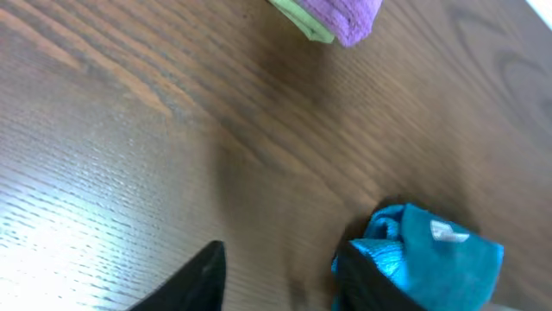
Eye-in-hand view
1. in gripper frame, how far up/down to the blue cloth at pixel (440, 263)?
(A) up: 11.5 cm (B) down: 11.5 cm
(B)
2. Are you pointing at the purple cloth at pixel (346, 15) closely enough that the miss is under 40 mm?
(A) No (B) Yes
(A)
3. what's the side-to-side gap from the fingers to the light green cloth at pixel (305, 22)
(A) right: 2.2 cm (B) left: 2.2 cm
(A)
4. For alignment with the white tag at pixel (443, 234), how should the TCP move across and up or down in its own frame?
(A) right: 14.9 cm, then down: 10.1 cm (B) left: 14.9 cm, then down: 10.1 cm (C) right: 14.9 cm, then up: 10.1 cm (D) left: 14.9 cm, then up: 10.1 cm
(A)
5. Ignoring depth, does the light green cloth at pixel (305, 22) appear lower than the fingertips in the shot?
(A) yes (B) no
(B)
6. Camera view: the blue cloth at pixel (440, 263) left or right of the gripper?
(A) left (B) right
(B)
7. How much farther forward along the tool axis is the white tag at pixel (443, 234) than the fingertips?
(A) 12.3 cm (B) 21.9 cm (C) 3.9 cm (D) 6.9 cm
(A)
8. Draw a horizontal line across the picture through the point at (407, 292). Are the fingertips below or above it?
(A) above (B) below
(A)
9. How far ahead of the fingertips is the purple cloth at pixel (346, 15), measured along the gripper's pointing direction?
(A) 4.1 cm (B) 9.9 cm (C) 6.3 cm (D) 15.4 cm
(D)
